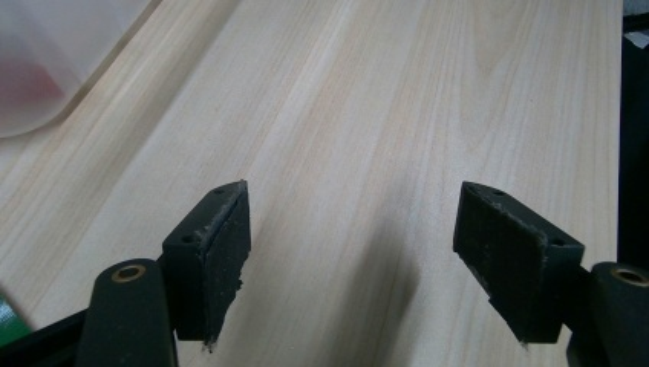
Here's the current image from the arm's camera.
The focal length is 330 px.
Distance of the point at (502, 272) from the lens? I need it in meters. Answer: About 0.079 meters.
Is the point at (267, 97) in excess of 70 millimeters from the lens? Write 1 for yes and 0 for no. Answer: 1
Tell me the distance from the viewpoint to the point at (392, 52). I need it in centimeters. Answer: About 15.3 centimeters.
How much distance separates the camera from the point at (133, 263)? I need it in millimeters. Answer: It's roughly 65 millimeters from the lens.
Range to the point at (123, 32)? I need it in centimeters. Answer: Depth: 12.9 centimeters.
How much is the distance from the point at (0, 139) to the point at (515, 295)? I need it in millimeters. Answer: Somewhere around 168 millimeters.
